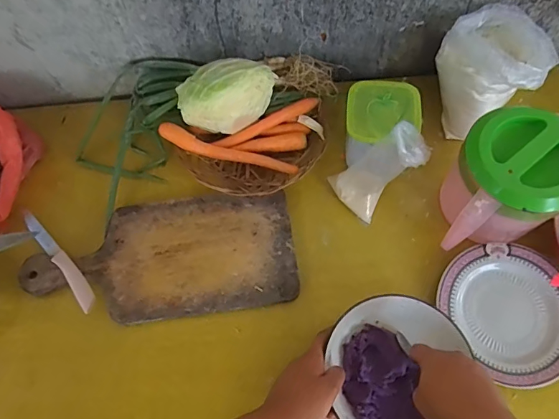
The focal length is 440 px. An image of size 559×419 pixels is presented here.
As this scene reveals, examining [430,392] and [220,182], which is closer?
[430,392]

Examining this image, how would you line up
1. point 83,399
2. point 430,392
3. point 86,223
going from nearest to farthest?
1. point 430,392
2. point 83,399
3. point 86,223

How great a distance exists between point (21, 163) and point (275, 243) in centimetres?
39.0

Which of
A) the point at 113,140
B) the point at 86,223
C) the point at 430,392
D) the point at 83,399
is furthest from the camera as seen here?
the point at 113,140

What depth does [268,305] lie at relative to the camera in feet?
1.921

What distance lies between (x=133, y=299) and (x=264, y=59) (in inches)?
15.89

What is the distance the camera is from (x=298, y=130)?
26.27 inches

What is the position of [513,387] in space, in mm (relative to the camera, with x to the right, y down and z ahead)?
(287, 218, 541)

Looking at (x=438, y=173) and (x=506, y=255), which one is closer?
(x=506, y=255)

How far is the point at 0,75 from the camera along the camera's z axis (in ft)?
2.249

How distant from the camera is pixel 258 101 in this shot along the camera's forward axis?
626 millimetres

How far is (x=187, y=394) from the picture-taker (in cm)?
54.8

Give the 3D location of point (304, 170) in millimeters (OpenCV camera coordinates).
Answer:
(36, -56, 627)

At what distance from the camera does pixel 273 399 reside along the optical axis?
0.473 metres

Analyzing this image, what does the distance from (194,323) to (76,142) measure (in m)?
0.350

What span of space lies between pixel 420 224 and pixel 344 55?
11.55 inches

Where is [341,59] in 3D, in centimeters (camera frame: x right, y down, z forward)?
(9.9, -24.1, 71.0)

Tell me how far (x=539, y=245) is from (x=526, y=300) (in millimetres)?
74

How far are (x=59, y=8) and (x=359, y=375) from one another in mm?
595

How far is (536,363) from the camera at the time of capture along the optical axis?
0.542m

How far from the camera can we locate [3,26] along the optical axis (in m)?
0.591

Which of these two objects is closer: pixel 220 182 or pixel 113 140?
pixel 220 182

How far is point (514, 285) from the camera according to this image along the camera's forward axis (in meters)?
0.579
